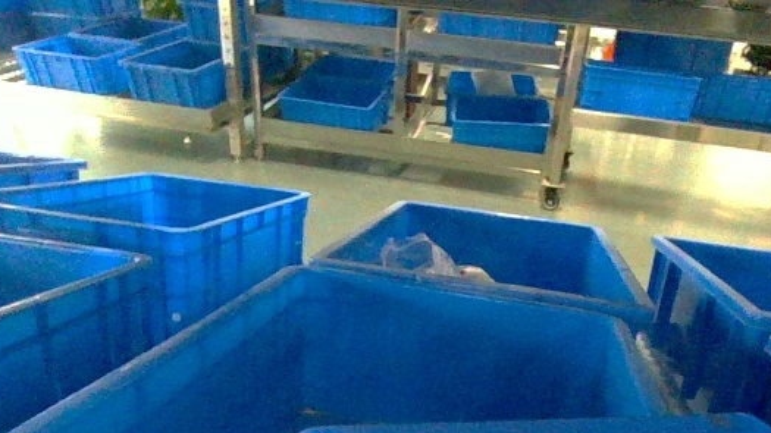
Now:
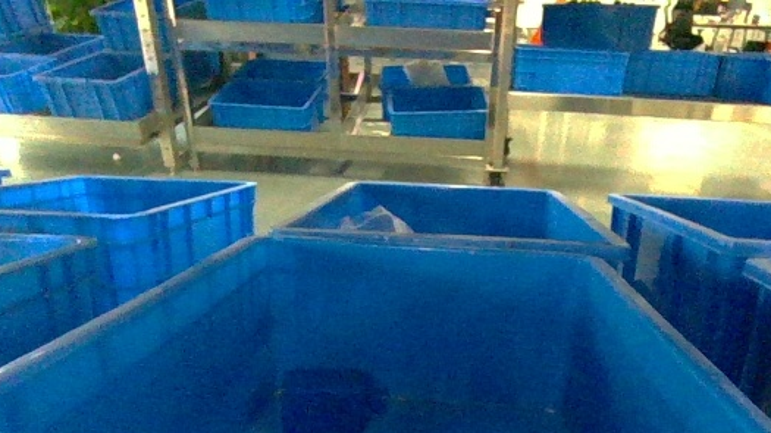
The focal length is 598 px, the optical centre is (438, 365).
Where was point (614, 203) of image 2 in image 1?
[658, 246]
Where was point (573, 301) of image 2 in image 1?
[591, 359]
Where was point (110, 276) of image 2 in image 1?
[163, 285]
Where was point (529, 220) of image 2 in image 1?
[568, 259]
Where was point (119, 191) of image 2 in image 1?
[182, 191]
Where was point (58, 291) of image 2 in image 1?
[112, 307]
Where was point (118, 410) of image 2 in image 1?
out of view
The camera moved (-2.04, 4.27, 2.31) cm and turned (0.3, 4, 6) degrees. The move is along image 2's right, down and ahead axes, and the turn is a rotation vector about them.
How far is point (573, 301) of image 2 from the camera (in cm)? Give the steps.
Match in image 1: (591, 359)
Lens distortion: small
Without the rotation = (591, 359) rotated by (-0.3, -4, -6) degrees = (546, 349)
Parallax in y = 349 − 301 = 48 px
Pixels from centre = 349 − 365 = -16 px
Depth = (focal length × move down − pixels from centre × move ahead) / parallax = (598 × 4.27 − (-16) × 2.31) / 48 = (2553.46 − (-36.96)) / 48 = 2590.42 / 48 = 54.0 cm
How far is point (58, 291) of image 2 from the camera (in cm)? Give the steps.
Match in image 1: (112, 307)
Lens distortion: small
Without the rotation = (112, 307) rotated by (-0.3, -4, -6) degrees = (51, 346)
Parallax in y = 346 − 291 = 55 px
Pixels from centre = 346 − 365 = -19 px
Depth = (focal length × move down − pixels from centre × move ahead) / parallax = (598 × 4.27 − (-19) × 2.31) / 55 = (2553.46 − (-43.89)) / 55 = 2597.35 / 55 = 47.2 cm
